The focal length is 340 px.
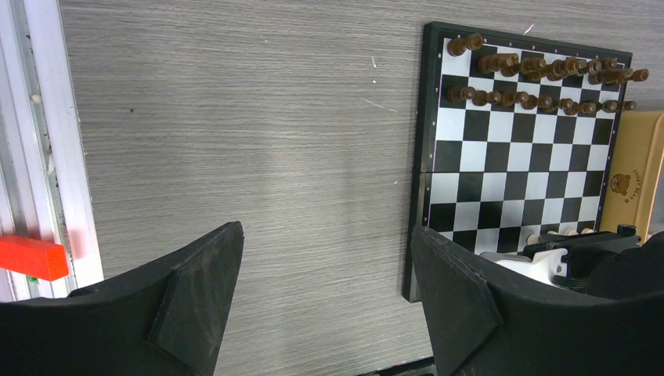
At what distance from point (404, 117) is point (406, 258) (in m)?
0.151

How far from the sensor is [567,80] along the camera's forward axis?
375 mm

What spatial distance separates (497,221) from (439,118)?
0.462 feet

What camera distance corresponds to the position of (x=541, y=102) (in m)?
0.364

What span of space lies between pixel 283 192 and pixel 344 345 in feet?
0.606

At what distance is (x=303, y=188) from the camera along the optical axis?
12.59 inches

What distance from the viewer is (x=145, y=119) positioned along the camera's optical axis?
0.880 ft

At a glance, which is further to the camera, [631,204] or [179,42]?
[631,204]

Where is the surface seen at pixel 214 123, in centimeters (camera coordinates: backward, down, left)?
(-28.5, -5.5, 9.9)

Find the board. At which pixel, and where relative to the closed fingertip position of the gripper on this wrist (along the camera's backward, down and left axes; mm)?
(517, 173), offset (-228, -35, -211)

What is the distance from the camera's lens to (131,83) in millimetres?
260

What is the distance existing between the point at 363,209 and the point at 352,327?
132 mm

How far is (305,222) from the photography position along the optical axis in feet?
1.072

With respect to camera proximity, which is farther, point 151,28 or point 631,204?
point 631,204

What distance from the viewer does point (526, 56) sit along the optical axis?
353 mm

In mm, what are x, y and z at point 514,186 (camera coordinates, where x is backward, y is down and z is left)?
(-378, -3, -205)

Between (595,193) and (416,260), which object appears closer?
(416,260)

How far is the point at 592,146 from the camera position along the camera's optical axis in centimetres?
40.7
